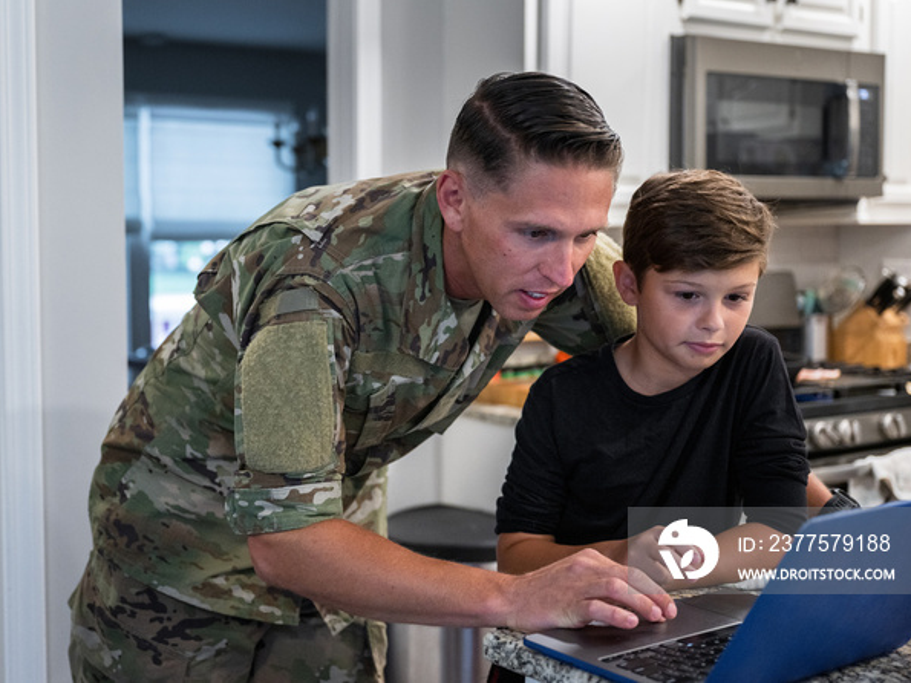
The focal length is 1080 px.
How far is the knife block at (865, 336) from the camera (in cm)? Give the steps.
Edge pixels: (831, 341), (907, 341)
True span ≈ 25.3 cm
Apparent span = 907 - 831 = 76 px
Distance = focal length × true span / apparent span = 1080 × 25.3 / 76 = 359.5 cm
